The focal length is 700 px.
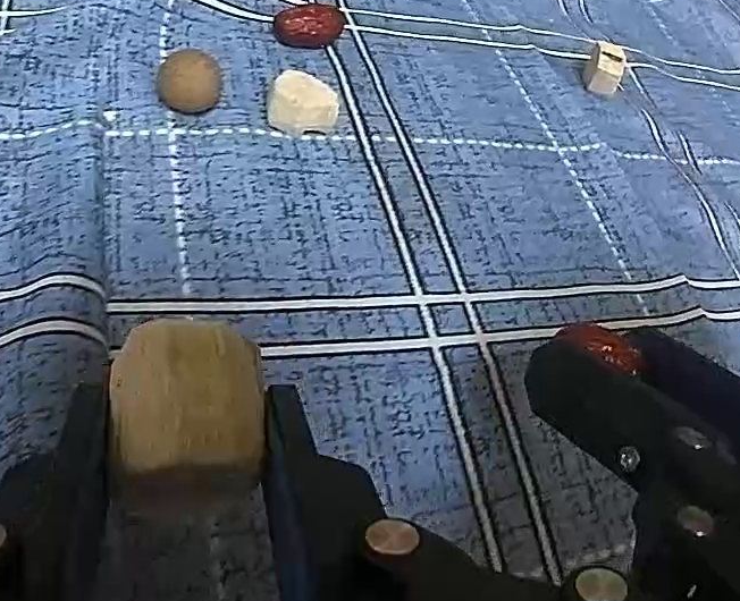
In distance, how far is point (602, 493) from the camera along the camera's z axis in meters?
0.178

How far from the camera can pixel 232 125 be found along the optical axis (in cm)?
21.6

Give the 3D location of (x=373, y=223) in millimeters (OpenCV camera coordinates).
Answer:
(1, -23, 210)

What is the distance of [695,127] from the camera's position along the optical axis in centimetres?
31.0

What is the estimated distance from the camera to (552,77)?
290 mm

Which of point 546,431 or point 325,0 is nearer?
point 546,431

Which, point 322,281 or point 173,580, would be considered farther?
point 322,281

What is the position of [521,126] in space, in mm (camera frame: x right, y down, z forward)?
(61, -65, 265)

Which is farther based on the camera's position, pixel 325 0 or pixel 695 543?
pixel 325 0

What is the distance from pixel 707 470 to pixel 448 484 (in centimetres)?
7.4

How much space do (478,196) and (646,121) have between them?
0.120 metres

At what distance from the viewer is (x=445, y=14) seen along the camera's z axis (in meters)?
0.301

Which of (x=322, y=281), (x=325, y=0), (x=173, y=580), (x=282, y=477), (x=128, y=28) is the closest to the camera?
(x=282, y=477)

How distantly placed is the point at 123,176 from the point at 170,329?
0.343ft

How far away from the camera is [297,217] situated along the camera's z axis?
20.2cm

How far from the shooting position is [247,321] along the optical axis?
6.98 inches

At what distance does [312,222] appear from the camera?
20.3 centimetres

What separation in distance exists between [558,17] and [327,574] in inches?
12.92

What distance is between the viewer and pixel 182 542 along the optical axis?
140mm

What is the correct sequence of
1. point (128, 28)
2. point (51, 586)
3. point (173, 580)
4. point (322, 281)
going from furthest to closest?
point (128, 28) → point (322, 281) → point (173, 580) → point (51, 586)

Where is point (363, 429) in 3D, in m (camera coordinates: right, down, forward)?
(-0.001, 0.031, 0.170)

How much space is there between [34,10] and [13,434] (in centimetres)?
17.1

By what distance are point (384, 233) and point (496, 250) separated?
0.037 meters
